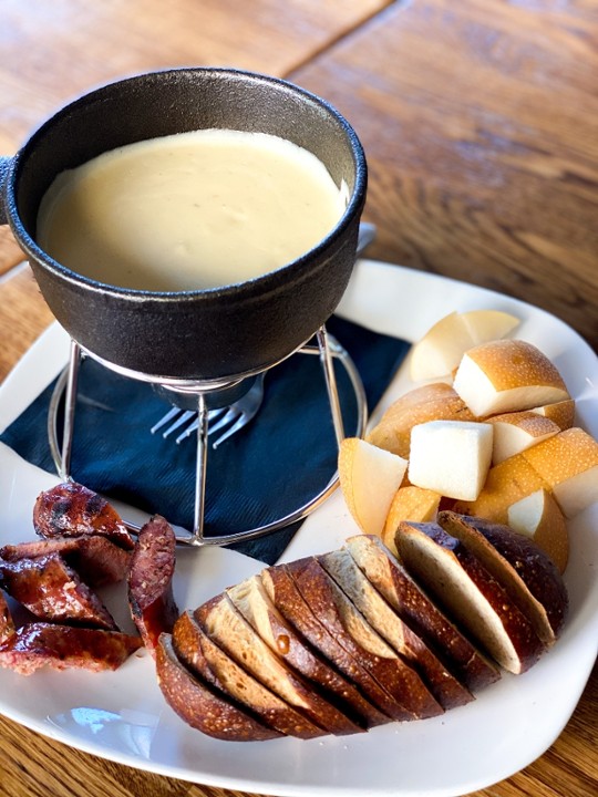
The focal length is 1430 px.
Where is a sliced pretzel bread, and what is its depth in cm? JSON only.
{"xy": [325, 639], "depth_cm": 50.2}
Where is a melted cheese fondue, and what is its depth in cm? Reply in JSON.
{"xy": [188, 211], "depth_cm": 57.5}
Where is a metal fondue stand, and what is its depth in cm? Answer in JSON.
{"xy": [203, 396], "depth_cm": 58.3}
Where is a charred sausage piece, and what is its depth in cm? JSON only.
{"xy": [153, 581], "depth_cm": 54.1}
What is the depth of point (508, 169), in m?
0.749
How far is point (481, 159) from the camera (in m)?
0.756
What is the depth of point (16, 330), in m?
0.670
